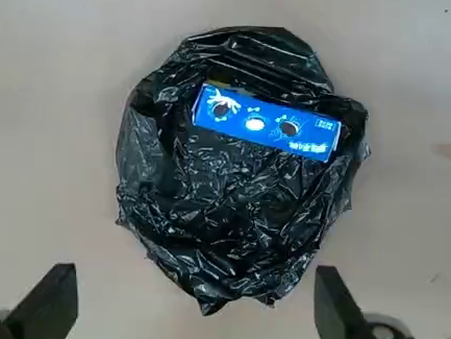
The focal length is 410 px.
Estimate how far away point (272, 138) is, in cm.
49.8
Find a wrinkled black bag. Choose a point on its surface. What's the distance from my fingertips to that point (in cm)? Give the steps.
Where the fingertips would meet: pixel (198, 271), depth: about 15.6 cm
Wrinkled black bag: pixel (232, 215), depth: about 58.6 cm
Forward = object depth - fingertip depth = 58.6 - 15.6 = 43.0 cm
Right of the fingertips: about 2.7 cm
Down from the fingertips: about 5.8 cm
Straight-line distance = sqrt(forward^2 + right^2 + down^2) = sqrt(43.0^2 + 2.7^2 + 5.8^2) = 43.5 cm
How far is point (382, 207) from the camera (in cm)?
58.9
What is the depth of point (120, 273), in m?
0.63
